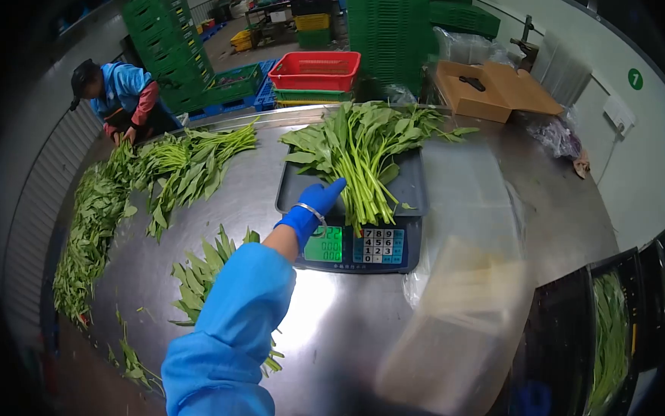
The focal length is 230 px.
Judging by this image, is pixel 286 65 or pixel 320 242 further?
pixel 286 65

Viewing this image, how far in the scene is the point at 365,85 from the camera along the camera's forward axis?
5.898 ft

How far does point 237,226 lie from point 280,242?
424mm

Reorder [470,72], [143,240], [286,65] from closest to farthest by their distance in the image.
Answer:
[143,240], [470,72], [286,65]

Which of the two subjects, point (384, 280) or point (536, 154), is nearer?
point (384, 280)

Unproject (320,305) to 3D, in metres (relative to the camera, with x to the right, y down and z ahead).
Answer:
(-0.042, 0.320, 0.718)

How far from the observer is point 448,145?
2.408ft

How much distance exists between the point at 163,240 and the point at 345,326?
2.210 ft

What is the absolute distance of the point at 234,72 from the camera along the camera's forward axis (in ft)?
8.165

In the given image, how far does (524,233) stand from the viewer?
52.6 cm

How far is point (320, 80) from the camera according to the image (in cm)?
138.4

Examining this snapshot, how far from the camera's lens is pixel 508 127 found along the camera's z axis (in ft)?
2.519

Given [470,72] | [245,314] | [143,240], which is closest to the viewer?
[245,314]

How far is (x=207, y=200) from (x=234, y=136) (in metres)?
0.262

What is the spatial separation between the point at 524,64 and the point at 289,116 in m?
1.419

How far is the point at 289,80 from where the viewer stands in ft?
4.676

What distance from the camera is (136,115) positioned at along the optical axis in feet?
2.862

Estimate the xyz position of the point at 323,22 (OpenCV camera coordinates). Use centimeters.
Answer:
(-18.4, -296.2, 284.7)

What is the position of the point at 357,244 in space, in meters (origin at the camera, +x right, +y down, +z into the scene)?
(0.056, 0.081, 0.515)

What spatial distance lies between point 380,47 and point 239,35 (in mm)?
4160

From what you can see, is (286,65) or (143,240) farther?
(286,65)

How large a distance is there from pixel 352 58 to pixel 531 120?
1.325m

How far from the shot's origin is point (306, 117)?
86.9 cm
